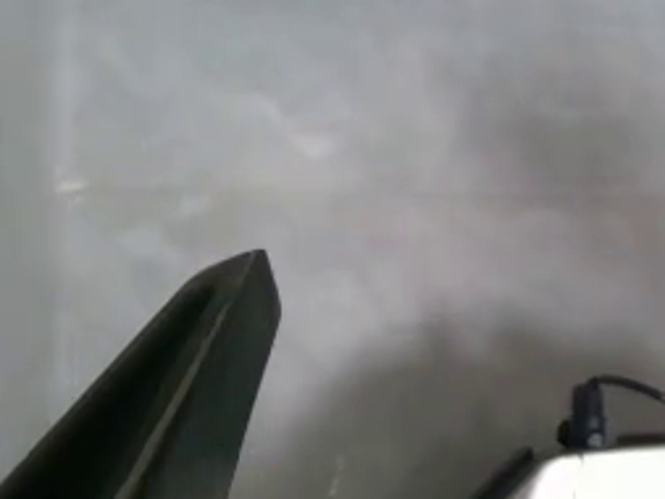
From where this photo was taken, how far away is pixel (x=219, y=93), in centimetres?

83.4 centimetres

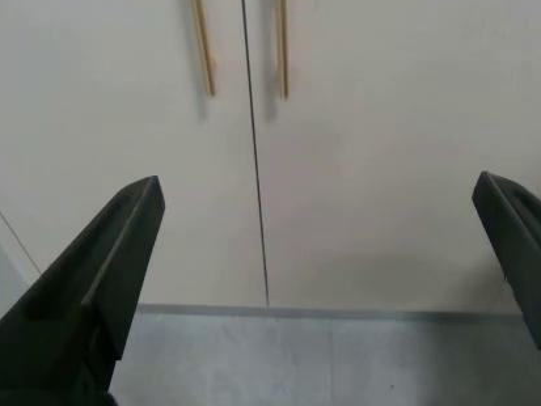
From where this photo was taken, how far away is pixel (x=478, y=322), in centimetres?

82.7 centimetres

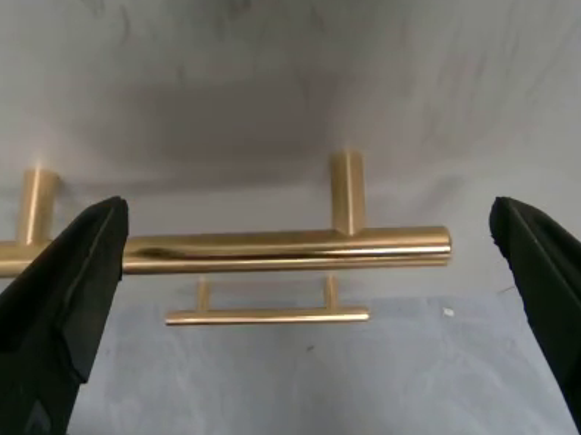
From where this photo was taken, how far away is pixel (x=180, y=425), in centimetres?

49.1 centimetres

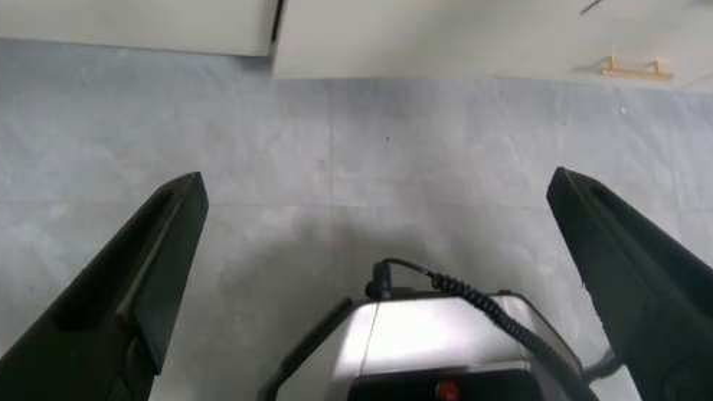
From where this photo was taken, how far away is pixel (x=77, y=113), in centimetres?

72.4 centimetres

